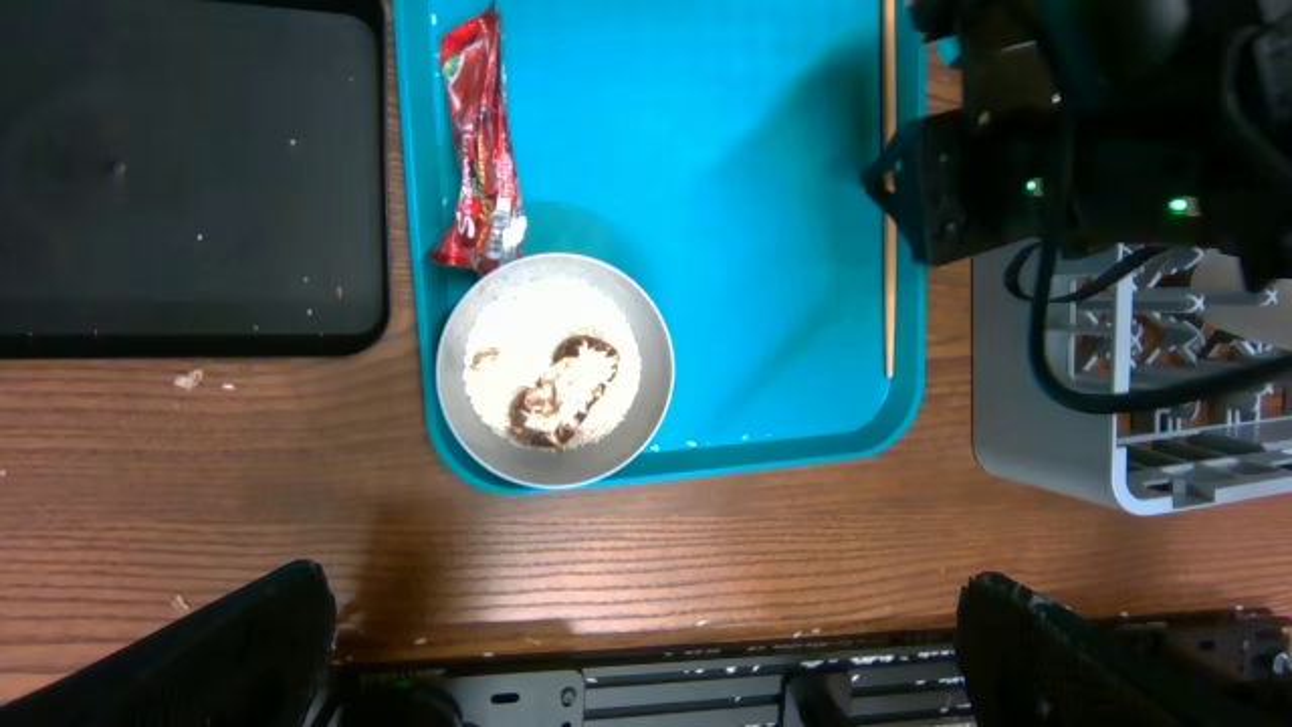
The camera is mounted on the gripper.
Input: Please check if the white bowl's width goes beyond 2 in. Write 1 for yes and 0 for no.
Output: 1
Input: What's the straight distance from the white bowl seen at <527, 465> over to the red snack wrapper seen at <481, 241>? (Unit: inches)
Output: 4.6
